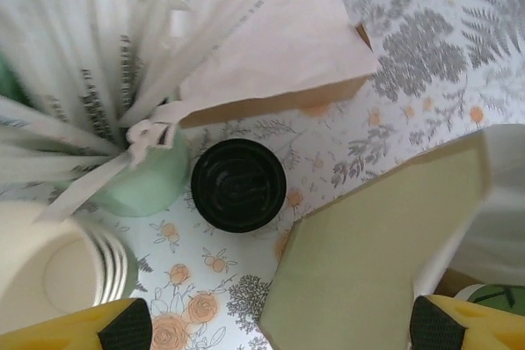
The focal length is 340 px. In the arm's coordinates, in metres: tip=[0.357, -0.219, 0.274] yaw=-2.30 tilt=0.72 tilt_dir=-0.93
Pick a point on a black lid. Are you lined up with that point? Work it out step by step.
Black lid: at (239, 186)
Going straight down, the gripper lands at: (236, 286)
Offset right in the image ≈ 0.001 m
Offset up in the image ≈ 0.096 m
Image right, in the arm's axes = (cos(yaw), sin(yaw)) = (cos(-2.30), sin(-2.30)) = (-0.666, -0.746)
Image up, in the arm's axes = (-sin(yaw), cos(yaw)) = (0.746, -0.666)
Move = offset right × image right + offset up × image up = 0.001 × (-0.666, -0.746) + 0.096 × (0.746, -0.666) = (0.071, -0.065) m
Goal = tip + move = (0.357, -0.219) + (0.071, -0.065) = (0.428, -0.284) m
Distance to move = √(0.071² + (-0.065)²) = 0.096 m
Lined up (within 0.02 m)? 0.096 ≥ 0.02, so no
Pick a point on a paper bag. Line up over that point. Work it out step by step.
Paper bag: at (374, 251)
Going straight down, the gripper lands at: (236, 286)
Offset right in the image ≈ 0.049 m
Offset up in the image ≈ 0.020 m
Image right, in the arm's axes = (cos(yaw), sin(yaw)) = (cos(-2.30), sin(-2.30)) = (-0.666, -0.746)
Image up, in the arm's axes = (-sin(yaw), cos(yaw)) = (0.746, -0.666)
Move = offset right × image right + offset up × image up = 0.049 × (-0.666, -0.746) + 0.020 × (0.746, -0.666) = (-0.018, -0.050) m
Goal = tip + move = (0.357, -0.219) + (-0.018, -0.050) = (0.339, -0.269) m
Distance to move = √((-0.018)² + (-0.050)²) = 0.053 m
Lined up before the move (within 0.02 m)? 0.053 ≥ 0.02, so no
